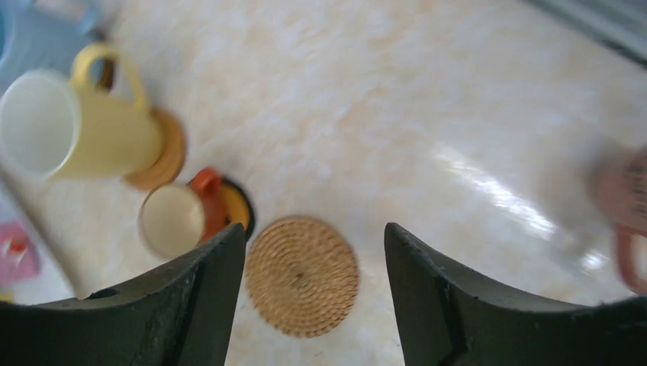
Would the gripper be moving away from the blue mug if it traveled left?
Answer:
Nope
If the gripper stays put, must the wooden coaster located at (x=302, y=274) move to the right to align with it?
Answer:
Yep
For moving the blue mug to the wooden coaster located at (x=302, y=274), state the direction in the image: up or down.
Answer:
down
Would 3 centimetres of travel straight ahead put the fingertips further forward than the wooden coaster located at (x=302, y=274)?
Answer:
Nope
